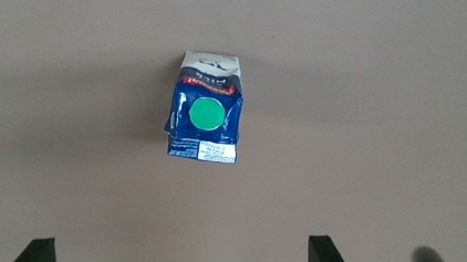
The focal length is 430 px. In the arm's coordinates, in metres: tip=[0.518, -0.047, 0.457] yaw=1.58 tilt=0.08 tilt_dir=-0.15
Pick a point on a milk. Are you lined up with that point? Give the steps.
Milk: at (205, 107)
Spot straight below the gripper: (200, 95)
Error right in the image ~ 0.004 m
Error up in the image ~ -0.011 m
Image right, in the arm's axes = (cos(yaw), sin(yaw)) = (cos(1.58), sin(1.58)) = (-0.009, 1.000)
Image up, in the arm's axes = (-sin(yaw), cos(yaw)) = (-1.000, -0.009)
Move = error right * image right + error up * image up = 0.004 * (-0.009, 1.000) + (-0.011) * (-1.000, -0.009) = (0.011, 0.004) m
Goal = tip + move = (0.518, -0.047) + (0.011, 0.004) = (0.529, -0.043) m
Distance to move = sqrt(0.011**2 + 0.004**2) = 0.012 m
Lined up (within 0.02 m)? 0.012 < 0.02, so yes
